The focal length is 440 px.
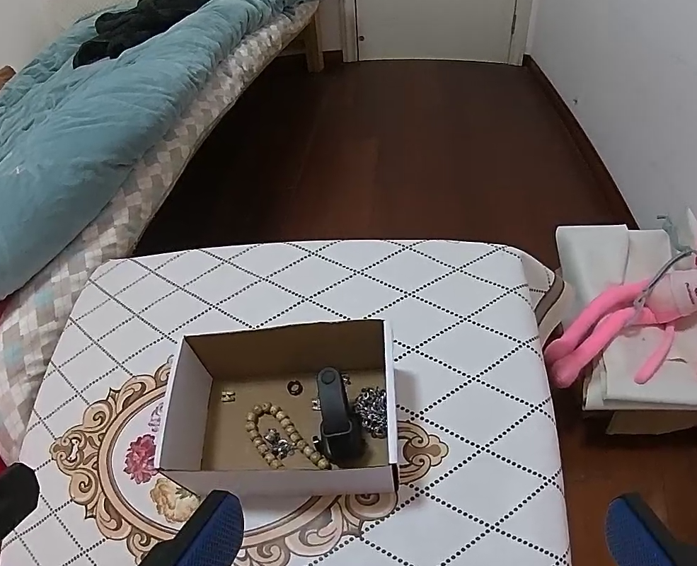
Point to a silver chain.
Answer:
(372,410)

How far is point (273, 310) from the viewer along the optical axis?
437mm

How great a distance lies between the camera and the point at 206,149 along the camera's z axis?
158.2 centimetres

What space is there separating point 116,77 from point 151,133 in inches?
7.15

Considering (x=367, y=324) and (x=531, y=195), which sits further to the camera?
(x=531, y=195)

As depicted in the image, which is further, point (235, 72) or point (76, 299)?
point (235, 72)

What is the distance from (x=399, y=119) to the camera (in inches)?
61.90

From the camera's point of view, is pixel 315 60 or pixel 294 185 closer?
pixel 294 185

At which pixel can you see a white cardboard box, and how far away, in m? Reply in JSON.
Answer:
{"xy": [279, 481], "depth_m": 0.276}

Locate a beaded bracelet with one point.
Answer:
(268, 431)

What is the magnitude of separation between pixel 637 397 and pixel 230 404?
1.913 feet

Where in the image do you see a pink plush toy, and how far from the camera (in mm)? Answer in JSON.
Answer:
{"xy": [661, 308], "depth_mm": 635}

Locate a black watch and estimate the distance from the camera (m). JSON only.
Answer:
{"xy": [337, 417], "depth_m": 0.300}

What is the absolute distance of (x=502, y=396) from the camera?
0.344 m

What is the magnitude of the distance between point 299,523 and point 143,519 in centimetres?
14.5

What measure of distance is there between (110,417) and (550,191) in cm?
127.7

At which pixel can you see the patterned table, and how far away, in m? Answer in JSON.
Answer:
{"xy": [427, 562], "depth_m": 0.262}

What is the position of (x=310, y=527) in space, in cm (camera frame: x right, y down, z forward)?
(-3.4, 18.0, 29.1)

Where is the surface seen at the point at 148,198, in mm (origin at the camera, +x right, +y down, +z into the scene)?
(-336, -153, 674)

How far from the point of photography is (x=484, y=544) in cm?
26.4

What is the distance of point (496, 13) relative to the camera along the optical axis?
69.71 inches

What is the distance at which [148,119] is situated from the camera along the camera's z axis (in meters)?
0.645

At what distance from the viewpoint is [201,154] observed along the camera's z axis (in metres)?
1.561
